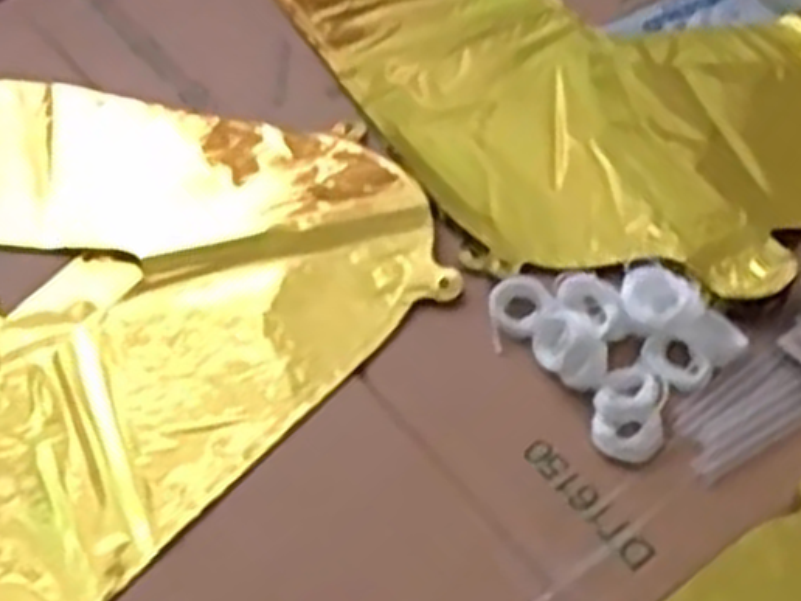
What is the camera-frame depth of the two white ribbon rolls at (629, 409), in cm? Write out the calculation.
Edges: (631, 365), (630, 465)
True size across the line of sight ≈ 3.9 cm
Size in pixels = √((631 − 630)² + (465 − 365)²) = 100 px
Focal length ≈ 1250 px
Distance from the camera = focal length × true size ÷ size in pixels = 1250 × 3.9 ÷ 100 = 48.8 cm
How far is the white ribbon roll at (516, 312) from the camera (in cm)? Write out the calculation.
Edges: (520, 273), (520, 341)
True size across the line of sight ≈ 2.8 cm
Size in pixels = 341 − 273 = 68 px
Distance from the camera = focal length × true size ÷ size in pixels = 1250 × 2.8 ÷ 68 = 51.5 cm
